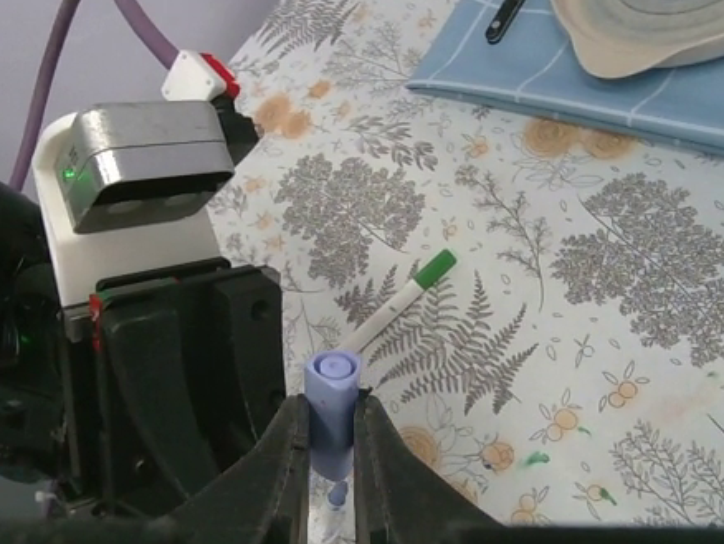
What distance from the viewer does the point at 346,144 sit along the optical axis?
0.55 meters

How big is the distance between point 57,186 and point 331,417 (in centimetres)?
11.8

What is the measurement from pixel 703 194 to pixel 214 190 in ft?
0.97

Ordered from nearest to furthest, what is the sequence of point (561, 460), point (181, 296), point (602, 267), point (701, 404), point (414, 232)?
point (181, 296) → point (701, 404) → point (561, 460) → point (602, 267) → point (414, 232)

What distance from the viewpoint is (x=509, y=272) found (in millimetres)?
420

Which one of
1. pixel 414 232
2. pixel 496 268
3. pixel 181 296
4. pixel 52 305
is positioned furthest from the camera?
pixel 414 232

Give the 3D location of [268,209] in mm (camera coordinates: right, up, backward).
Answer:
(-81, 53, -565)

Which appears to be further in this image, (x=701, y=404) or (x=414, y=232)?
(x=414, y=232)

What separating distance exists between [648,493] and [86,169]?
30.0 cm

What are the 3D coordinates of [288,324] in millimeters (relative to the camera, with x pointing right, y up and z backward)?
(-57, -41, -497)

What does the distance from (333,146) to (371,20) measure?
0.13 meters

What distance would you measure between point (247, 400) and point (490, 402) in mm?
209

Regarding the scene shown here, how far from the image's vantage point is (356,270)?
486 millimetres

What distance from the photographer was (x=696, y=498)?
0.31 metres

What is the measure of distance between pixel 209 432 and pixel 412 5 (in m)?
0.47

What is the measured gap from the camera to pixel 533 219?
1.405 feet

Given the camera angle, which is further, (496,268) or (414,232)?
(414,232)

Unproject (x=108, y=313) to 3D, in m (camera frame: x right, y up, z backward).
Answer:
(-0.077, -0.013, -0.194)

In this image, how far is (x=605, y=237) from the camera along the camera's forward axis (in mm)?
397

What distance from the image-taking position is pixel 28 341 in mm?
288

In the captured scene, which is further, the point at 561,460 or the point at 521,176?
the point at 521,176

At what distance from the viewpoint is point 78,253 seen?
20.1 cm

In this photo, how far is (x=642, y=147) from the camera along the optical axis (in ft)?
1.35
